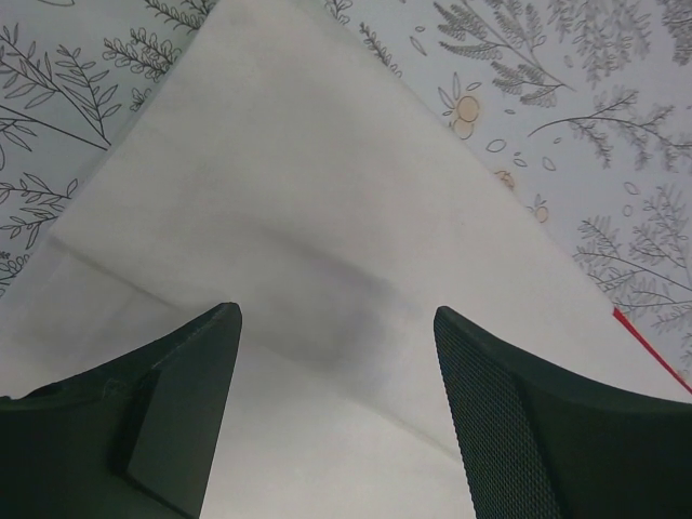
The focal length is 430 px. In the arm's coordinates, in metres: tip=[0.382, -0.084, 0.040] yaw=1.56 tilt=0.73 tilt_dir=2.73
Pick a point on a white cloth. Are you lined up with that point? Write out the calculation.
White cloth: pixel (284, 183)
Spot straight below the gripper: (313, 294)
Error right in the picture: about -0.010 m
Error up in the picture: about 0.045 m
Picture right, in the arm's axes = (cos(yaw), sin(yaw)) = (cos(1.56), sin(1.56)) = (0.011, 1.000)
Picture up, in the arm's axes = (-sin(yaw), cos(yaw)) = (-1.000, 0.011)
Move = error right * picture right + error up * picture up = -0.010 * (0.011, 1.000) + 0.045 * (-1.000, 0.011) = (-0.045, -0.010) m
New position = tip + move = (0.382, -0.084) + (-0.045, -0.010) = (0.337, -0.094) m
Length of the move = sqrt((-0.045)^2 + (-0.010)^2) = 0.046 m
Lined up (within 0.02 m)? 0.046 >= 0.02, so no
